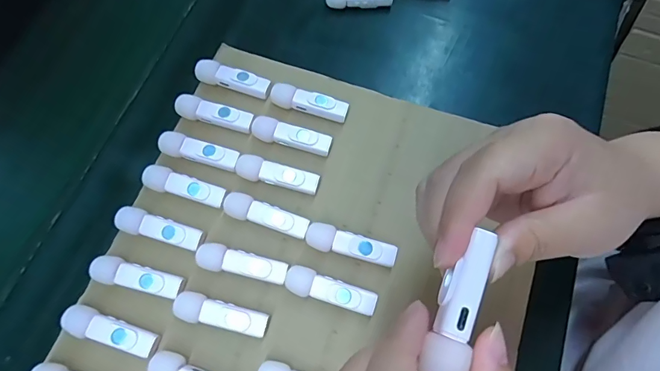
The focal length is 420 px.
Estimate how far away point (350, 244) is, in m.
0.293
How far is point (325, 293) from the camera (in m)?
0.283
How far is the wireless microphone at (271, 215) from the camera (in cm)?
31.2
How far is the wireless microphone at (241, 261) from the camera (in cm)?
30.0
